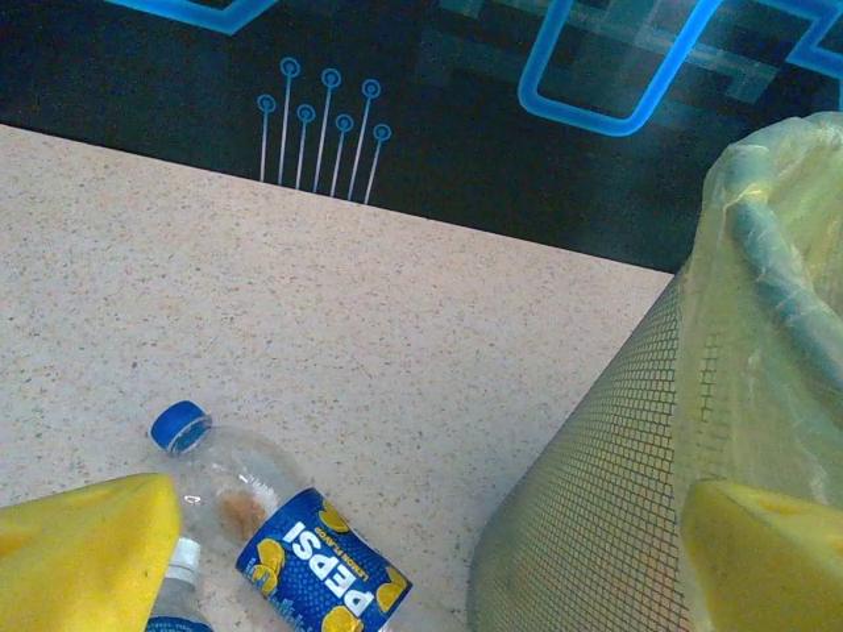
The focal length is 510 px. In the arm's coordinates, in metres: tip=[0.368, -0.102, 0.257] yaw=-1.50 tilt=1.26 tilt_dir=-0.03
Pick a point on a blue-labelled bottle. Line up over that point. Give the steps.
Blue-labelled bottle: at (306, 560)
Going straight down, the gripper lands: below the picture
Offset right in the picture: about -0.008 m
Offset up in the picture: about 0.050 m
Picture right, in the arm's axes = (cos(yaw), sin(yaw)) = (cos(-1.50), sin(-1.50)) = (0.071, -0.997)
Picture up, in the arm's axes = (-sin(yaw), cos(yaw)) = (0.997, 0.071)
Move = offset right * picture right + offset up * picture up = -0.008 * (0.071, -0.997) + 0.050 * (0.997, 0.071) = (0.049, 0.012) m
New position = tip + move = (0.368, -0.102) + (0.049, 0.012) = (0.417, -0.090) m
Length of the move = sqrt(0.049^2 + 0.012^2) = 0.050 m
Lined up already (within 0.02 m)? 0.050 >= 0.02, so no
